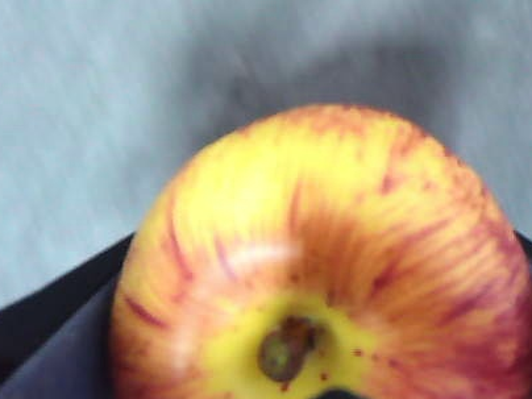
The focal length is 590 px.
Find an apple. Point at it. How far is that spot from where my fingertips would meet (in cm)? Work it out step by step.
Where the fingertips would meet: pixel (328, 237), depth: about 13.4 cm
Apple: pixel (325, 250), depth: about 8.2 cm
Forward = object depth - fingertip depth = 8.2 - 13.4 = -5.2 cm
Right of the fingertips: about 0.0 cm
Down from the fingertips: about -0.8 cm
Straight-line distance = sqrt(forward^2 + right^2 + down^2) = sqrt((-5.2)^2 + 0.0^2 + (-0.8)^2) = 5.3 cm
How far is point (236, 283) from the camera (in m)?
0.08
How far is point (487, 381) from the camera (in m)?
0.08
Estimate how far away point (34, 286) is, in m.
0.15
